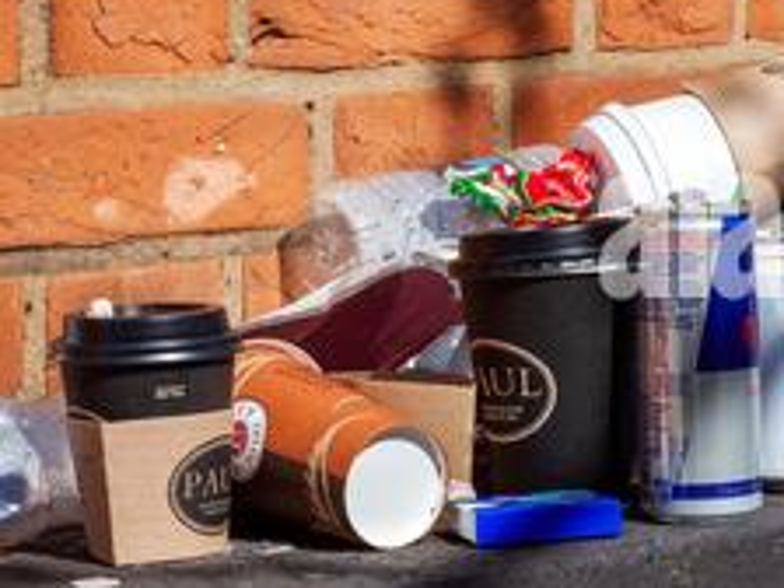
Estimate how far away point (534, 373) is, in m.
3.657
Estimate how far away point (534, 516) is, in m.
3.500
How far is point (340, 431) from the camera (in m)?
3.528
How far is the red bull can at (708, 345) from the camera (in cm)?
361.4
